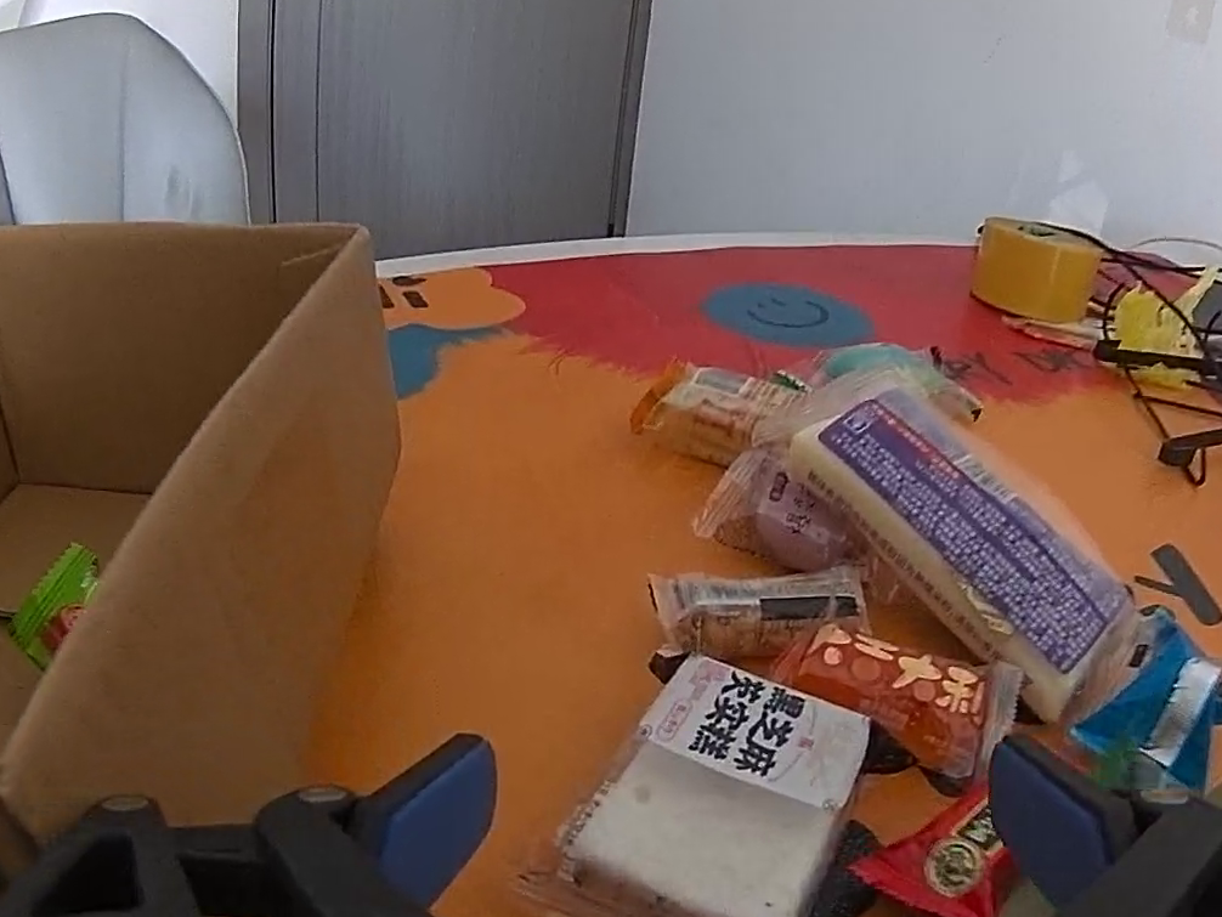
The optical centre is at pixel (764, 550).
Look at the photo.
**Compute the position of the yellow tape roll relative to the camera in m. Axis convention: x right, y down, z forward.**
(0.182, -0.163, 0.524)

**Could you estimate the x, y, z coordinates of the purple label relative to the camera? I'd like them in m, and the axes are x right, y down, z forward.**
(0.070, -0.001, 0.257)

